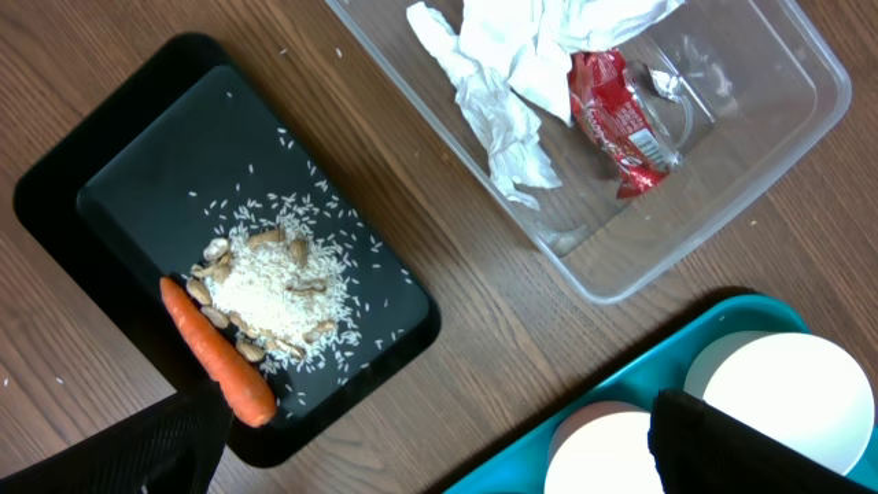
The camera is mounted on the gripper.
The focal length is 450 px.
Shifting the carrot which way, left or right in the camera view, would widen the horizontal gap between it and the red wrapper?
Left.
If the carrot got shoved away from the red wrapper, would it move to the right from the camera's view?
No.
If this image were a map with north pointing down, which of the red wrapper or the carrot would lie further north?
The carrot.
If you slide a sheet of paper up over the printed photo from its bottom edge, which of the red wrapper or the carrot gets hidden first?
The carrot.
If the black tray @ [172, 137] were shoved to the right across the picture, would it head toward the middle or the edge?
The middle.
